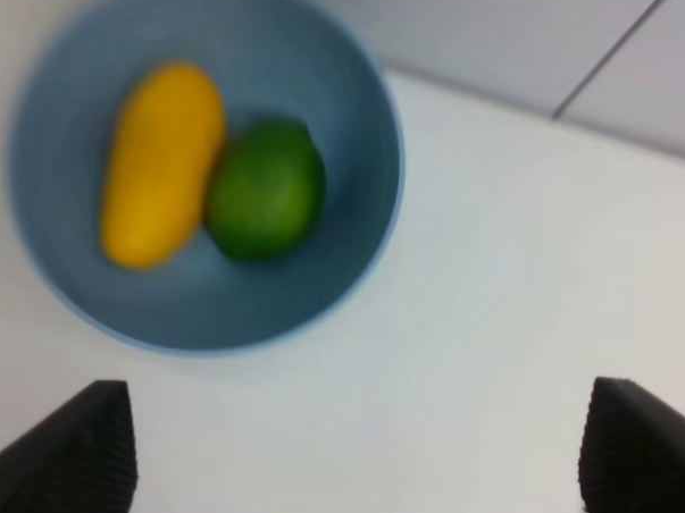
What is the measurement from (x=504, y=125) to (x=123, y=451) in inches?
14.73

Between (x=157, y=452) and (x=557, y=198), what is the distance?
0.958 feet

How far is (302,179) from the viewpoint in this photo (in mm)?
379

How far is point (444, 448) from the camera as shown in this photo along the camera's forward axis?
410mm

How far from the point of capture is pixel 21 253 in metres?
0.433

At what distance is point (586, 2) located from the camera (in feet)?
1.059

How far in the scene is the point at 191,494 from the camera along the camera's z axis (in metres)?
0.410

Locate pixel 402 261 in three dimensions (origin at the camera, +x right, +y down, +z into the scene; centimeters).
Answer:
(3.8, 0.3, 42.6)

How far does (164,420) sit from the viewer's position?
41.3 centimetres

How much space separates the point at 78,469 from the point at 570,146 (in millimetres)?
403

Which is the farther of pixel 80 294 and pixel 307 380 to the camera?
pixel 307 380

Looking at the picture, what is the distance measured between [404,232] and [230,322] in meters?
0.126

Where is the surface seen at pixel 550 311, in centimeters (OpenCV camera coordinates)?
(12.8, 3.4, 42.5)

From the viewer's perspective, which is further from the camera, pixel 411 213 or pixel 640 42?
pixel 411 213

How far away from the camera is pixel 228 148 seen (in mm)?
403

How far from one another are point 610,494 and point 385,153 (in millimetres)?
258

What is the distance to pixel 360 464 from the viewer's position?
407 mm

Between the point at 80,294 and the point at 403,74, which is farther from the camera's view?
the point at 403,74

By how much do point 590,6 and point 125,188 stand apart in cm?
25.4

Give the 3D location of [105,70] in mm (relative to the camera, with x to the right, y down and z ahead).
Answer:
(-132, -103, 384)

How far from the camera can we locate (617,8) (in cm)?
32.0
